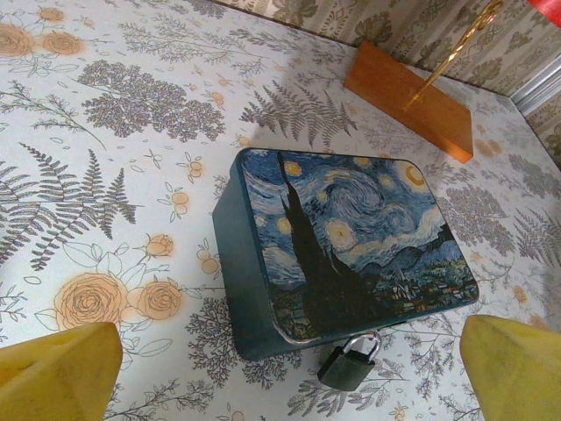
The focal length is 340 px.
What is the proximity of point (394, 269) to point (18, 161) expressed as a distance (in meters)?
0.271

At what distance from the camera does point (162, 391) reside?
0.670 feet

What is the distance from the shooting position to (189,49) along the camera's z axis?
371mm

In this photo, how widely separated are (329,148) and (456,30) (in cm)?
37.9

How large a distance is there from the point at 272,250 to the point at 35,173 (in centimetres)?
18.0

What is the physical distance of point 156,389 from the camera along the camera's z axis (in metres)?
0.203

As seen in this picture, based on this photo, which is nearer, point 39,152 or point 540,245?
point 39,152

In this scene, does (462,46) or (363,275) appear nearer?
(363,275)

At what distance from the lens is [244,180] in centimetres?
21.4

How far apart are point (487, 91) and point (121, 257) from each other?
0.739m

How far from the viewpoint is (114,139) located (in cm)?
27.7

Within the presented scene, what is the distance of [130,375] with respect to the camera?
0.661 ft

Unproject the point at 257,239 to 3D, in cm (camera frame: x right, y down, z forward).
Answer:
(-1.5, 1.7, 19.6)

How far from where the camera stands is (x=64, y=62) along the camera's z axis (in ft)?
0.967

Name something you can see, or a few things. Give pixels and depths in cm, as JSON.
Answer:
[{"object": "box", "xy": [351, 237], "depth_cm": 22.7}, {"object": "padlock", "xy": [351, 364], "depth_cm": 23.2}]

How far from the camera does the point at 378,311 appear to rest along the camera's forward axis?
20.5 cm

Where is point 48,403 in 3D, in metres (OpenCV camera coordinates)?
(-0.047, 0.038, 0.067)

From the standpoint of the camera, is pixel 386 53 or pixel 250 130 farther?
pixel 386 53
